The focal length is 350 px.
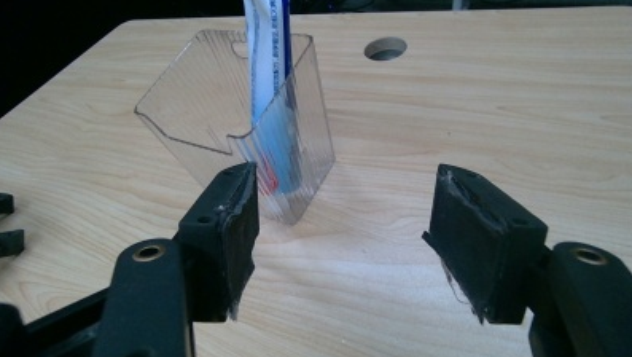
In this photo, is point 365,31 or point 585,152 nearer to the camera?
point 585,152

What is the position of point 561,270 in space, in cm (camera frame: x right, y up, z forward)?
(4.5, -1.7, 6.3)

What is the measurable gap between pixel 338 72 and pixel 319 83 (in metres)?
0.158

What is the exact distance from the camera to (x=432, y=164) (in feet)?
0.931

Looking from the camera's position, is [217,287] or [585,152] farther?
[585,152]

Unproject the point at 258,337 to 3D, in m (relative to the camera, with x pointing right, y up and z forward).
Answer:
(-0.038, -0.105, 0.230)

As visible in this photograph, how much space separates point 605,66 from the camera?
0.307 metres

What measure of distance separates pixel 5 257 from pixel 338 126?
34.9cm

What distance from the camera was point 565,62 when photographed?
32.1 centimetres

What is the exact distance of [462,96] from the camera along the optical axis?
32.6 cm

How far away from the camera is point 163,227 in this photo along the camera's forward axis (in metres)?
0.311

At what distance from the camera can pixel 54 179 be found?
0.398 m

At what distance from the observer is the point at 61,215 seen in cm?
35.6

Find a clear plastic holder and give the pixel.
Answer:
[220,105]

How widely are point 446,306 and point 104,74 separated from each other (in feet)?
1.919

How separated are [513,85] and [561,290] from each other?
0.312 m

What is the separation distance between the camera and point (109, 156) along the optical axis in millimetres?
400

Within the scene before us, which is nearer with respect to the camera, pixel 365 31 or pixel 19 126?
pixel 365 31
